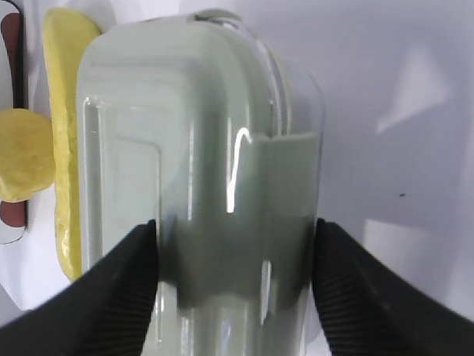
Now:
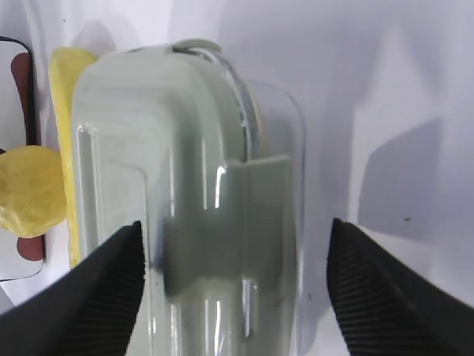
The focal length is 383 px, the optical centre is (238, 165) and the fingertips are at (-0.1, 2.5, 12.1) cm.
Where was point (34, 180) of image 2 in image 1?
[21, 144]
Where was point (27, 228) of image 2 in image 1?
[11, 192]
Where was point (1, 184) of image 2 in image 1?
out of view
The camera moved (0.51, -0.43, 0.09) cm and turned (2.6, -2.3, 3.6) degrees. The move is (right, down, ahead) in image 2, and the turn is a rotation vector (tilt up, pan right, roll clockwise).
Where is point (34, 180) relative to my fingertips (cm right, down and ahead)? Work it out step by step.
Same point in image 1: (21, 144)
Lens distortion: small
With the camera's turn undone = (21, 144) rotated by (-2.6, 2.3, -3.6) degrees = (41, 175)
Parallax in x = 41 - 34 = 7 px, too small to triangulate
Depth by eye ≈ 29.9 cm
Right of the camera ≈ -15.7 cm
Down from the camera ≈ 1.1 cm
From the fingertips = (right, down, depth) - fingertips = (-15.7, 1.1, 29.9) - (-0.1, 2.5, 12.1) = (-15.6, -1.4, 17.8) cm
Between the fingers? no
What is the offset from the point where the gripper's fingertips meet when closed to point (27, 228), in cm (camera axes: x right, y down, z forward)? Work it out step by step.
Same point in image 1: (11, 192)
Lens distortion: small
With the camera's turn undone = (11, 192) rotated by (-2.6, 2.3, -3.6) degrees = (33, 222)
Parallax in x = 33 - 27 = 6 px, too small to triangulate
Depth by eye ≈ 30.6 cm
Right of the camera ≈ -16.7 cm
Down from the camera ≈ 4.9 cm
From the fingertips = (right, down, depth) - fingertips = (-16.7, 4.9, 30.6) - (-0.1, 2.5, 12.1) = (-16.6, 2.4, 18.5) cm
Between the fingers? no
